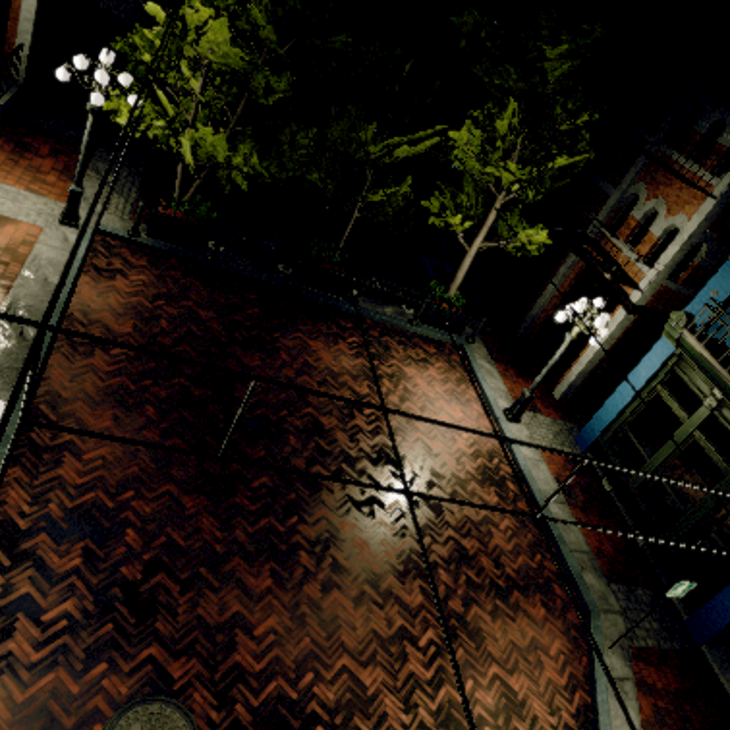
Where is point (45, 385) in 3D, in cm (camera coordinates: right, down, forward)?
(-497, 31, 979)

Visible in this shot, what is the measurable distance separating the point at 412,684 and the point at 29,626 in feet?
15.9

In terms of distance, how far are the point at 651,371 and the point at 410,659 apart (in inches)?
351

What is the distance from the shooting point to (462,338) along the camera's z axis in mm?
17461

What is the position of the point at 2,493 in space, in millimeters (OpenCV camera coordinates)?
(-4645, 1647, 8122)

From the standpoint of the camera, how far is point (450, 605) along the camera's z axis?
9937 mm

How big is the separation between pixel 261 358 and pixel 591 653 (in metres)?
8.13

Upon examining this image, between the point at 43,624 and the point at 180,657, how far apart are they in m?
1.58

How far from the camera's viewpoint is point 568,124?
45.7 ft

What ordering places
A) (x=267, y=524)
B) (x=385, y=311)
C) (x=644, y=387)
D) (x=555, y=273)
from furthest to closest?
1. (x=555, y=273)
2. (x=385, y=311)
3. (x=644, y=387)
4. (x=267, y=524)

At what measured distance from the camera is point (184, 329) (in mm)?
12427

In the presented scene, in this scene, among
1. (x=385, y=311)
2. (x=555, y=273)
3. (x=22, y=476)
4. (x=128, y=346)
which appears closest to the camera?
(x=128, y=346)

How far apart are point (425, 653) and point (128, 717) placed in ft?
13.5

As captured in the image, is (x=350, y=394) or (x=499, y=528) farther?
(x=350, y=394)

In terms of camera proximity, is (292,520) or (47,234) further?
(47,234)

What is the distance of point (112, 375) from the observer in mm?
10588

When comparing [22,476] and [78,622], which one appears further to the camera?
[22,476]

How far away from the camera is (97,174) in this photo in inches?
608

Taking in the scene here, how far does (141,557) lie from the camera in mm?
8272

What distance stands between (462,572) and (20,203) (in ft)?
37.7

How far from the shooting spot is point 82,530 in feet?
26.9

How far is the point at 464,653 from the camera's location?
30.6 feet

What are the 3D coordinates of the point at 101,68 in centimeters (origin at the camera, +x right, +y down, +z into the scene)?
(-489, -552, 1154)
